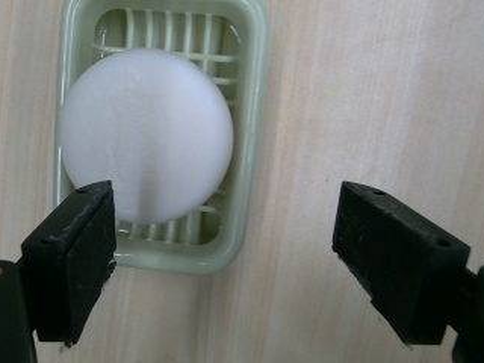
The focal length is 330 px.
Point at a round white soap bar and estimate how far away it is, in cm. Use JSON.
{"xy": [145, 129], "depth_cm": 11.5}
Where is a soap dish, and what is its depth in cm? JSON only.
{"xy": [210, 31], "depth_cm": 14.4}
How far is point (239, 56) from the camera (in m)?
0.135
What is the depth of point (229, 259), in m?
0.141
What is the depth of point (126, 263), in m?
0.145
